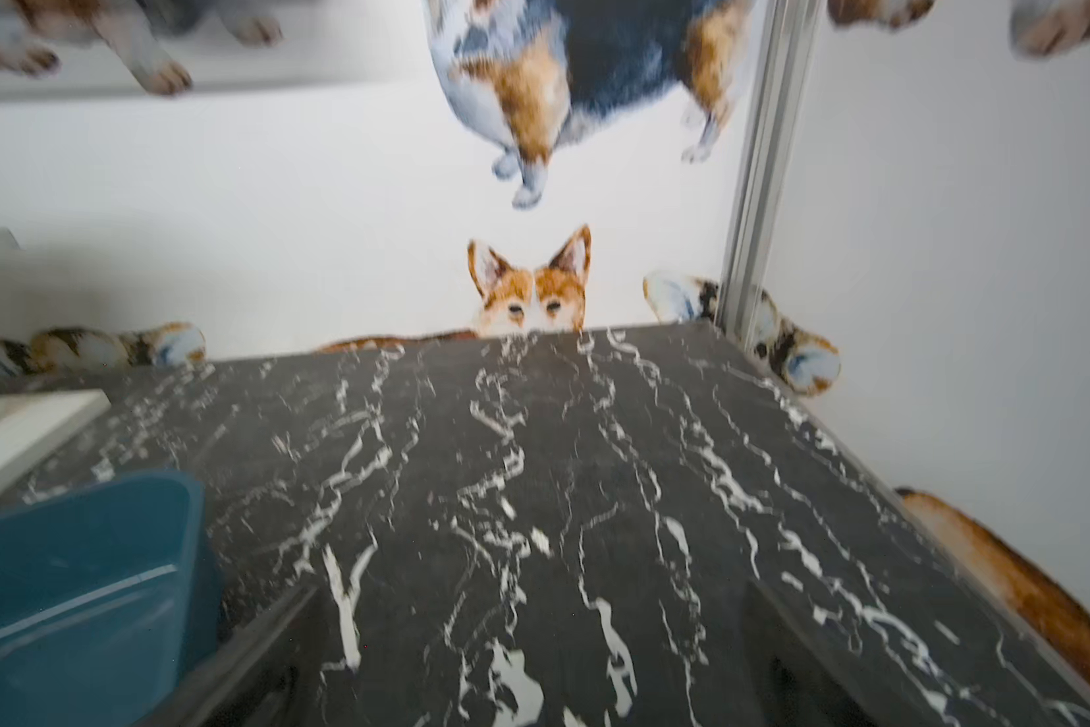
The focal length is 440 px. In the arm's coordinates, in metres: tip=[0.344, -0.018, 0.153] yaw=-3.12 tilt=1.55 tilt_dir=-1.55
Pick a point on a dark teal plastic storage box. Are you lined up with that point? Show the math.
Dark teal plastic storage box: pixel (68, 592)
Going straight down, the gripper lands: below the picture
Gap right in the picture ≈ -0.278 m
Gap up in the picture ≈ 0.104 m
Picture right, in the arm's axes = (cos(yaw), sin(yaw)) = (cos(-3.12), sin(-3.12)) = (-1.000, -0.022)
Picture up, in the arm's axes = (-sin(yaw), cos(yaw)) = (0.022, -1.000)
Move = gap right × picture right + gap up × picture up = -0.278 × (-1.000, -0.022) + 0.104 × (0.022, -1.000) = (0.280, -0.098) m
Target = tip + move = (0.344, -0.018) + (0.280, -0.098) = (0.624, -0.116) m
Distance to move = √(0.280² + (-0.098)²) = 0.297 m
Lined up (within 0.02 m)? 0.297 ≥ 0.02, so no
